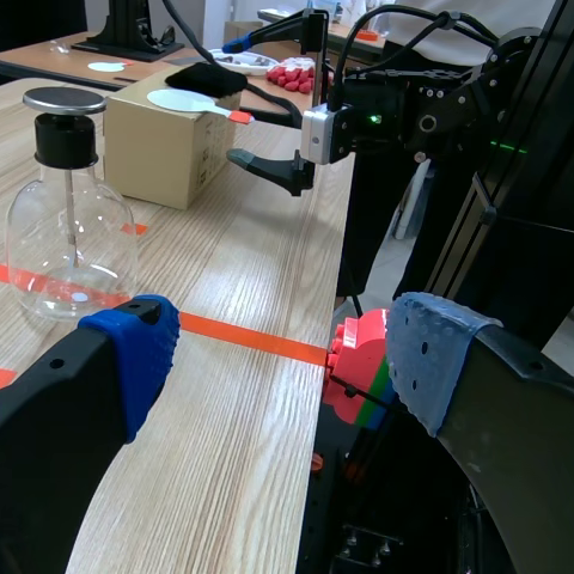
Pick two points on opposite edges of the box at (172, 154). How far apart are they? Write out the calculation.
Actual size ≈ 13.7 cm
Endpoints: (113, 95), (205, 187)
Size in the image = sqrt((205 - 113)^2 + (187 - 95)^2) = 130 px
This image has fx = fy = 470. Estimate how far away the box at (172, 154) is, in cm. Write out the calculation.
Distance from the camera = focal length * actual size / size in the image = 470 * 13.7 / 130 = 49.5 cm
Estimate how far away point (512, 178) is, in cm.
24.3
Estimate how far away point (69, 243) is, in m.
0.319
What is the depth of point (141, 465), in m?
0.269
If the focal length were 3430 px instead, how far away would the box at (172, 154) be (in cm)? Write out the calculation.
Distance from the camera = focal length * actual size / size in the image = 3430 * 13.7 / 130 = 361.5 cm
